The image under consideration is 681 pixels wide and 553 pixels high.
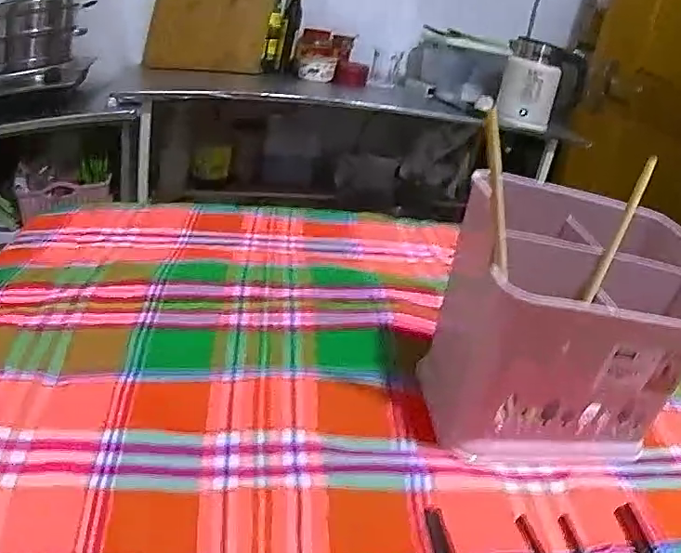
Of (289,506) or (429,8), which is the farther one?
(429,8)

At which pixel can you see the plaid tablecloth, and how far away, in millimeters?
[135,467], 268 millimeters

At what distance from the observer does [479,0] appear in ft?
5.410

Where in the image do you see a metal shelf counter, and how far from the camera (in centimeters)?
(290, 86), 137.1 centimeters

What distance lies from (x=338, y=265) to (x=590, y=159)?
1363 mm

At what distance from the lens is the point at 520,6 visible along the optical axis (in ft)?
5.520

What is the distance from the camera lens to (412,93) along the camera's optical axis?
5.195ft

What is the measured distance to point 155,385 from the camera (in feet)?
1.068

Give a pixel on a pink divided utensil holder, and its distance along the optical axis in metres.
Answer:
(568, 346), 0.277 metres

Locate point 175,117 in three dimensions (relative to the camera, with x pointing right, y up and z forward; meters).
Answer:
(-0.449, 0.452, 1.478)

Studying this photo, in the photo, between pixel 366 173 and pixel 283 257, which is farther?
pixel 366 173

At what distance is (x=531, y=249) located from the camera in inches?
11.74

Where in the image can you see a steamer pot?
(29, 29)

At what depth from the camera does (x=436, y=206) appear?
5.569 ft

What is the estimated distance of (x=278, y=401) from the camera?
0.323m

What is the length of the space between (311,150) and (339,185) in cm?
13.7

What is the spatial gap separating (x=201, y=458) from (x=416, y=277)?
0.877 feet

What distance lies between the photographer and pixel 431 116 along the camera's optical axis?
1.318 metres

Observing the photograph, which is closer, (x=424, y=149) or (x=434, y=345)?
(x=434, y=345)

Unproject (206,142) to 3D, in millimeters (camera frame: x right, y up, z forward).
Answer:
(-374, 389, 1551)

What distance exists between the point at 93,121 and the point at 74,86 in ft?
0.555
